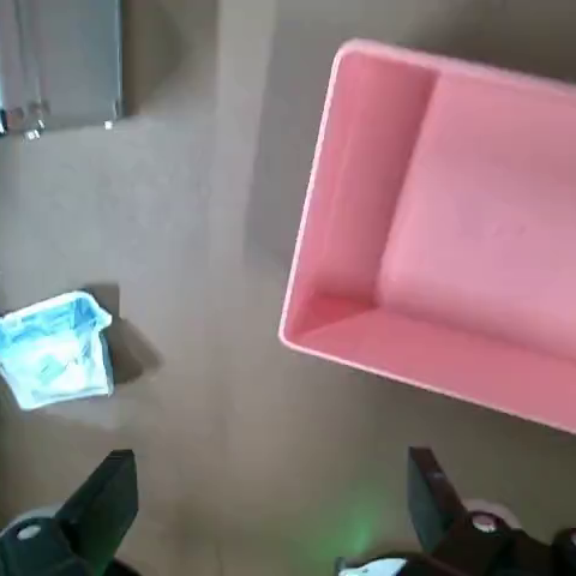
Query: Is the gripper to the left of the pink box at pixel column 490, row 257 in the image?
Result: Yes
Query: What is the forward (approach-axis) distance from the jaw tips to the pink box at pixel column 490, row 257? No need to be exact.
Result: About 0.28 m
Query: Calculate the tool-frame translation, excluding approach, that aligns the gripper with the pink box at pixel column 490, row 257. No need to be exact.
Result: 0.18 m to the right, then 0.05 m up
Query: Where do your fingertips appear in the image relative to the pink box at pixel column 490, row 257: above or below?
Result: Below
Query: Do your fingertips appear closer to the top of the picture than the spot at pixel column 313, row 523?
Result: Yes
